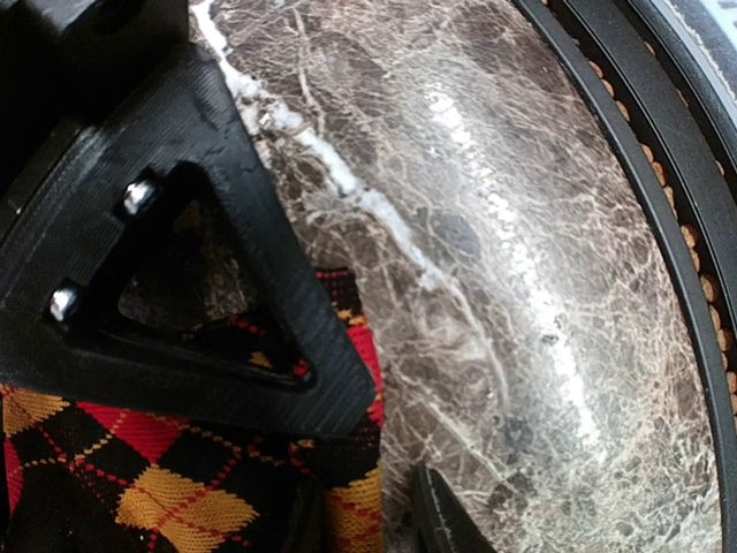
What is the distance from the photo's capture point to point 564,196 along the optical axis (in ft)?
0.317

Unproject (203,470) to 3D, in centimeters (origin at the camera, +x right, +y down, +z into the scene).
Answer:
(-4.7, 5.8, 10.4)

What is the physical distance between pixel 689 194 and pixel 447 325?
0.089 meters

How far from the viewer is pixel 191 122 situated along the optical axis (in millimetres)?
53

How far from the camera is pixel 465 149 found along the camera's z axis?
4.00 inches

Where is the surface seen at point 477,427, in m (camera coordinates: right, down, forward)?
(0.031, 0.039, 0.095)

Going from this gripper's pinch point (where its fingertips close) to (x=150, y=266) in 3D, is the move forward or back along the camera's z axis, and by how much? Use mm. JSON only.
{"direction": "forward", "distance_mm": 19}

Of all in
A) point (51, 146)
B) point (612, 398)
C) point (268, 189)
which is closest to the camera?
point (51, 146)

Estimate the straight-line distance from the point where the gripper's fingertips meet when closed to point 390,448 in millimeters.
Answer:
12

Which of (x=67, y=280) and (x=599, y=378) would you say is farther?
(x=599, y=378)

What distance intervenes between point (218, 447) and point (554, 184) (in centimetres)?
12.1

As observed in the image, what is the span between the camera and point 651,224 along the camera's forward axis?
0.302 feet

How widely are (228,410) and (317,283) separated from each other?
2.9cm

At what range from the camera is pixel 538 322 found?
9.5cm

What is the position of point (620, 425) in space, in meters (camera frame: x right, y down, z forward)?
(0.073, 0.041, 0.089)

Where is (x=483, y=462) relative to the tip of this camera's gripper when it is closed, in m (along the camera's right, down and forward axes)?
(0.030, -0.005, 0.001)

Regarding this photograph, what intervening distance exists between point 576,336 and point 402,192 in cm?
6.0

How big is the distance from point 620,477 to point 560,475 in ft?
0.067

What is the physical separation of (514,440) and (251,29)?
0.499ft

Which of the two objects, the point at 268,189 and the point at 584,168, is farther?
the point at 584,168

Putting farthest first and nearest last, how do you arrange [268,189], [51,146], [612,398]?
[612,398] > [268,189] > [51,146]

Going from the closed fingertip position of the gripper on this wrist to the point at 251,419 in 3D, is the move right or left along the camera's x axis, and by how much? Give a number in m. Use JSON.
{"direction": "left", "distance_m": 0.023}

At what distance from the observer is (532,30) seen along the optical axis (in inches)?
4.01

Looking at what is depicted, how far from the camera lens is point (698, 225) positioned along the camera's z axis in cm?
9.0

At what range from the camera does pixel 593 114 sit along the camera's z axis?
0.319 ft

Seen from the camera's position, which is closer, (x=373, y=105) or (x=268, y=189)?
(x=268, y=189)

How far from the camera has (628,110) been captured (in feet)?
0.326
